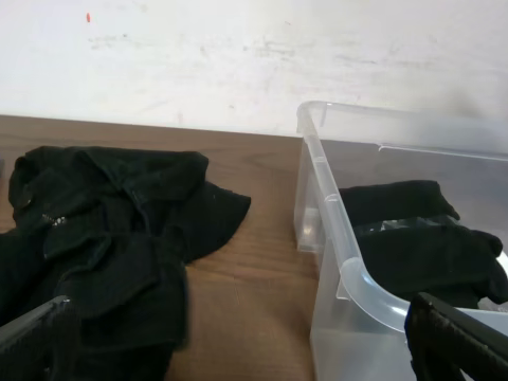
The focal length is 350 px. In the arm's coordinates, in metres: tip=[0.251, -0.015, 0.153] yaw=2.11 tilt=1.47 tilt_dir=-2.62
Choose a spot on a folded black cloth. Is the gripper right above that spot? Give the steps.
Folded black cloth: at (424, 249)
Going straight down, the gripper lands: below the image
Gap right in the image ≈ 0.174 m
Gap up in the image ≈ 0.158 m
Image right, in the arm's axes = (cos(yaw), sin(yaw)) = (cos(2.11), sin(2.11)) = (-0.513, 0.858)
Image up, in the arm's axes = (-sin(yaw), cos(yaw)) = (-0.858, -0.513)
Move = gap right × image right + gap up × image up = 0.174 × (-0.513, 0.858) + 0.158 × (-0.858, -0.513) = (-0.225, 0.068) m
New position = tip + move = (0.251, -0.015) + (-0.225, 0.068) = (0.026, 0.053) m
Distance to move = √((-0.225)² + 0.068²) = 0.235 m
Lined up (within 0.02 m)? 0.235 ≥ 0.02, so no
